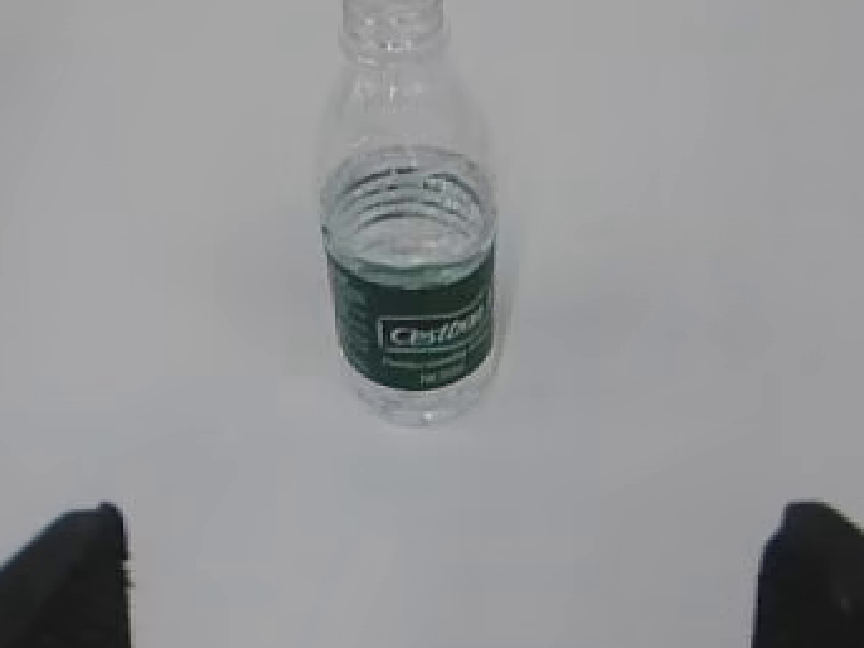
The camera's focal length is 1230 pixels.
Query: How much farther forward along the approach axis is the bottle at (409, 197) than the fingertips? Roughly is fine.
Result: 27 cm.
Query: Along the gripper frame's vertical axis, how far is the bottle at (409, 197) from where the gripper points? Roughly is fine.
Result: 6 cm down.
